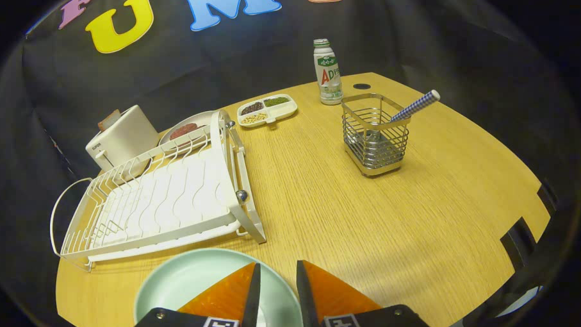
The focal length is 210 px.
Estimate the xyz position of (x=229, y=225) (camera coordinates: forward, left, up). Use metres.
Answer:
(0.216, 0.068, -0.078)

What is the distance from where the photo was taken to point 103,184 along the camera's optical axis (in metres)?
0.400

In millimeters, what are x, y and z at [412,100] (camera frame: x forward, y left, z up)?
(466, -324, 199)

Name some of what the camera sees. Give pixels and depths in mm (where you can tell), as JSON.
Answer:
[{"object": "pale green plate", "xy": [183, 283], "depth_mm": 180}, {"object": "wooden table", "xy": [375, 232], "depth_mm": 211}, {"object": "wire basket", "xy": [375, 135]}, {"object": "small bottle", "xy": [328, 72], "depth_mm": 436}, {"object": "white dish rack", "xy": [163, 200], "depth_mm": 322}, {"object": "blue-and-white checked handle", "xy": [416, 105], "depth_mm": 213}]

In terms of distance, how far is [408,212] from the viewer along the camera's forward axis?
22.1 cm

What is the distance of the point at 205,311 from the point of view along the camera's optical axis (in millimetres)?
67

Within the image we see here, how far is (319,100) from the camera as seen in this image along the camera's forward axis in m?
0.537

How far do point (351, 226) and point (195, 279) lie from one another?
0.195m

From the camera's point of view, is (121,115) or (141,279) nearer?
(141,279)

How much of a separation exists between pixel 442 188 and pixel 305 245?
207 millimetres

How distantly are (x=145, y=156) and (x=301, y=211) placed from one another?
1.184 ft

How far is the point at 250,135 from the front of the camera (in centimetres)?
45.9

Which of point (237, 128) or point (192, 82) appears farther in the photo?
point (192, 82)

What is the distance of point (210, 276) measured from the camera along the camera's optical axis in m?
0.188

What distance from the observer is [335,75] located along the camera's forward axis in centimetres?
44.6

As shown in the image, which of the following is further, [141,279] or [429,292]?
[141,279]

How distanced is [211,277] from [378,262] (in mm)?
182

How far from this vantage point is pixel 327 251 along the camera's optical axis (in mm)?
204
